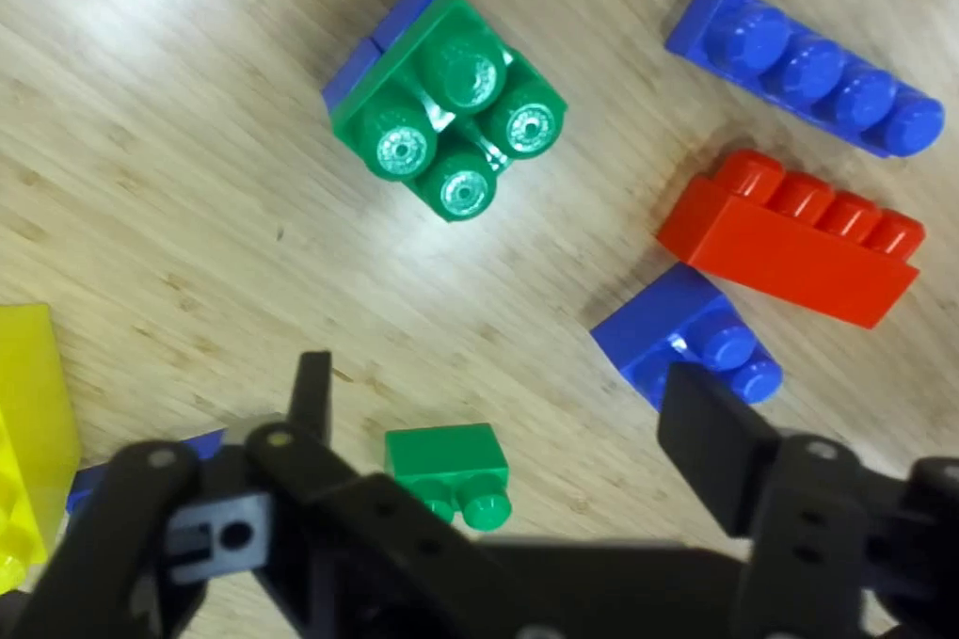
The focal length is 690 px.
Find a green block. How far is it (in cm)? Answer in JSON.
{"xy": [452, 110], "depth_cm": 23.7}
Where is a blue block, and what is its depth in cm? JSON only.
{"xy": [737, 35], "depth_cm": 28.0}
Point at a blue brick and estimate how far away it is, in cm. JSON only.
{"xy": [678, 325], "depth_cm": 35.3}
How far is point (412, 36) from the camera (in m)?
0.236
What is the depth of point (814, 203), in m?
0.333
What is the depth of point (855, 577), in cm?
8.3
